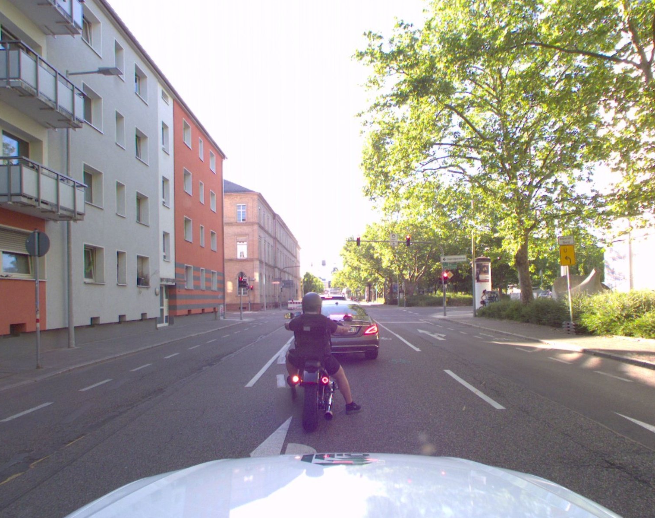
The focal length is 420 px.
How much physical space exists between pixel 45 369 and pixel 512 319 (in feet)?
64.1

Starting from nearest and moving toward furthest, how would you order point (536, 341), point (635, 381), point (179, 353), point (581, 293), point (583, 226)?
point (635, 381) → point (179, 353) → point (536, 341) → point (581, 293) → point (583, 226)

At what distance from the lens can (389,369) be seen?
8470mm

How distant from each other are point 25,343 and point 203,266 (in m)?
15.5

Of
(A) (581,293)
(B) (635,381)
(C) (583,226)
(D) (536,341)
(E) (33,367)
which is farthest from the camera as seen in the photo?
(C) (583,226)

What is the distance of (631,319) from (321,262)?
4086 cm

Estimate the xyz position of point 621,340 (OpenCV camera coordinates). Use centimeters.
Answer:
(858, 237, 1201)

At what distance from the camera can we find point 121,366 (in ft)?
33.1

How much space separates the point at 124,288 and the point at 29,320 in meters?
5.31

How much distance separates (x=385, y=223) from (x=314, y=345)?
49.3m

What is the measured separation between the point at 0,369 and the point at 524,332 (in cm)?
1622

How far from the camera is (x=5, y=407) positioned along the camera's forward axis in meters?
6.37

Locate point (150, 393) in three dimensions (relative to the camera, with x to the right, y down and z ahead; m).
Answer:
(-3.00, 2.25, 6.92)

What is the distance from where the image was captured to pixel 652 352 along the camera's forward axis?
9901mm

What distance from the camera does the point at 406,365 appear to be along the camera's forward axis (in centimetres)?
888

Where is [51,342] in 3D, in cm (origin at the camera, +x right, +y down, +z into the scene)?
(-843, 254, 1262)

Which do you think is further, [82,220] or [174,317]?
[174,317]

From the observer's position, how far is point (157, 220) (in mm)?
20407

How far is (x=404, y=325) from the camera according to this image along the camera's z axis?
71.3ft

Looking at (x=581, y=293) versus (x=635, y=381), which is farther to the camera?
(x=581, y=293)

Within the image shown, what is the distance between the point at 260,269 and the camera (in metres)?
50.2

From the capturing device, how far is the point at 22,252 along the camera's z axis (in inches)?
471

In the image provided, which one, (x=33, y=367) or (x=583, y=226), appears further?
(x=583, y=226)
